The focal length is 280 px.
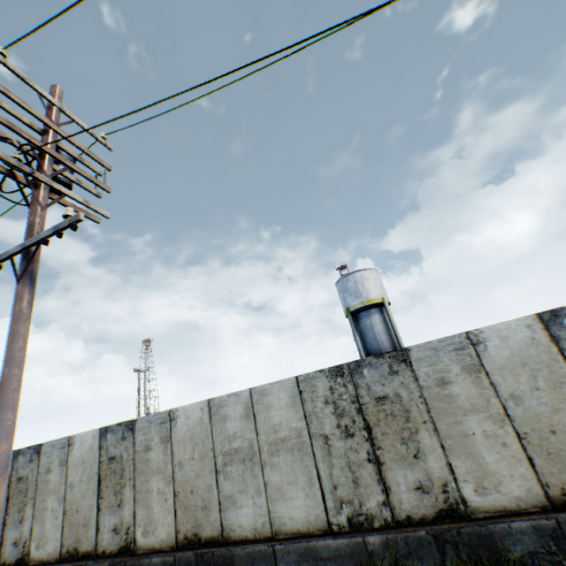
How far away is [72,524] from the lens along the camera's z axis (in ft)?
24.6

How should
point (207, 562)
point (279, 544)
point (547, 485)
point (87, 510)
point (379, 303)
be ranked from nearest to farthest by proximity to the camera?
1. point (547, 485)
2. point (279, 544)
3. point (207, 562)
4. point (87, 510)
5. point (379, 303)

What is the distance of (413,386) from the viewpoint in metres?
5.68

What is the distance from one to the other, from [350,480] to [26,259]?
6749 mm

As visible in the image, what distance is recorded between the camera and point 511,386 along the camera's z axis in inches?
202

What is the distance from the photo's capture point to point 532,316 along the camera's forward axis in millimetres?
5336

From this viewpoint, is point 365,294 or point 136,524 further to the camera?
point 365,294

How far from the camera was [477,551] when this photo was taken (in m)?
4.62

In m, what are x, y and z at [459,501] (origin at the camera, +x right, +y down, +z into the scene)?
(3.06, 3.79, 4.91)

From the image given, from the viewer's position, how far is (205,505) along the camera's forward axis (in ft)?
21.1

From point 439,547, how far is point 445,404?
229 cm

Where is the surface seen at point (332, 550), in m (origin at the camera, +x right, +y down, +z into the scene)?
(0.94, 5.01, 5.30)

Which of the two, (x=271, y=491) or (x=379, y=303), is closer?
(x=271, y=491)

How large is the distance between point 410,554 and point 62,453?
9405mm

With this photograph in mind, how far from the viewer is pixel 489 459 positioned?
4.93 metres

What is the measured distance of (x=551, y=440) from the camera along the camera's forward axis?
4.73 meters

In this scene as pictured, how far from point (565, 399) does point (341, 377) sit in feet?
12.4

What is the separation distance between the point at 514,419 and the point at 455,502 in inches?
70.1

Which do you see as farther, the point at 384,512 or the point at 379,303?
the point at 379,303

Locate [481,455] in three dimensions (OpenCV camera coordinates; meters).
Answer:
(3.50, 3.03, 4.99)

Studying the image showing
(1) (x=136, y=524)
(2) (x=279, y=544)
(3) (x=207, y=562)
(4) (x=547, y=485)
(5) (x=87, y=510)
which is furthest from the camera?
(5) (x=87, y=510)

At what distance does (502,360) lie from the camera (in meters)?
5.29

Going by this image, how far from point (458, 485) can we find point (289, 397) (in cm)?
343
